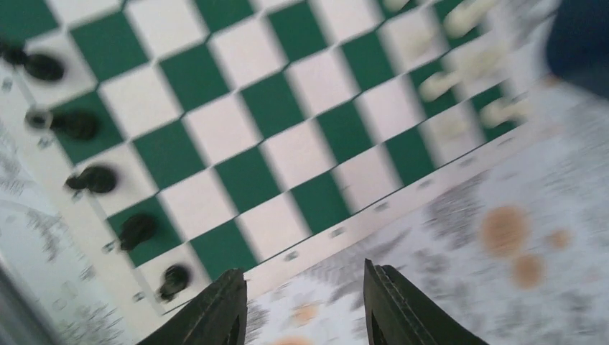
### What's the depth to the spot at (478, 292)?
Roughly 24.3cm.

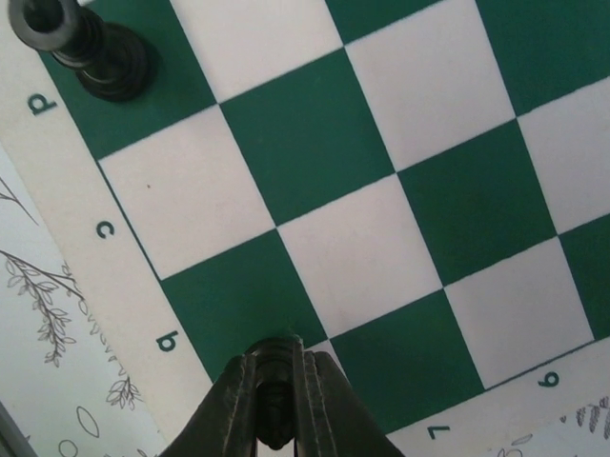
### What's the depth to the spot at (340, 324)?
Roughly 12.2cm.

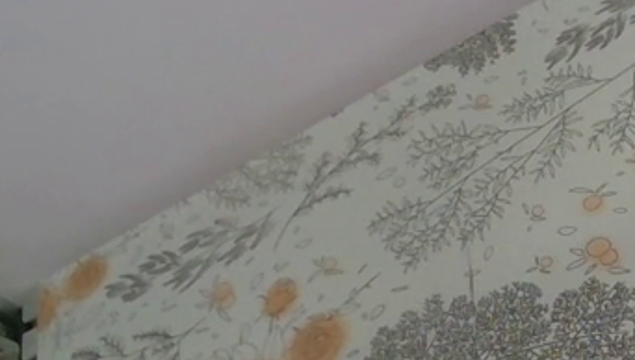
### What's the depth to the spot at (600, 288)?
Roughly 32.3cm.

